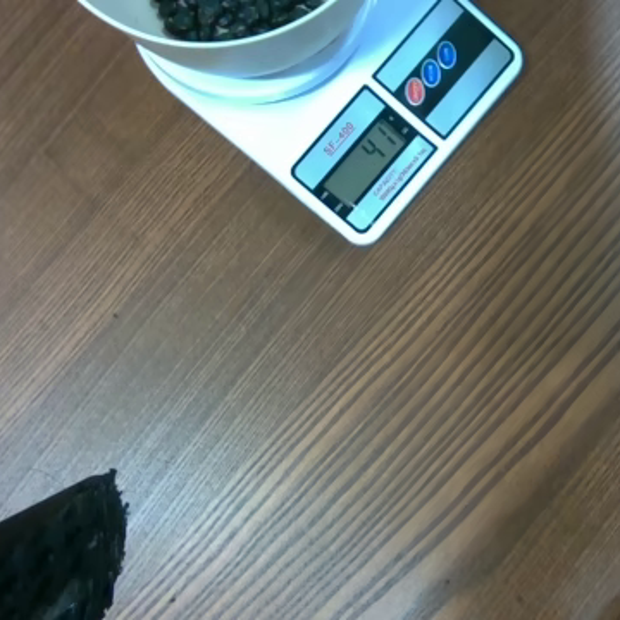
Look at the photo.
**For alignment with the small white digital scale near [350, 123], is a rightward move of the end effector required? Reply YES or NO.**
NO

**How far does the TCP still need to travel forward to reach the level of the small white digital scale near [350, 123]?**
Only counting the approach direction, the small white digital scale near [350, 123] is forward of the fingertip plane by 262 millimeters.

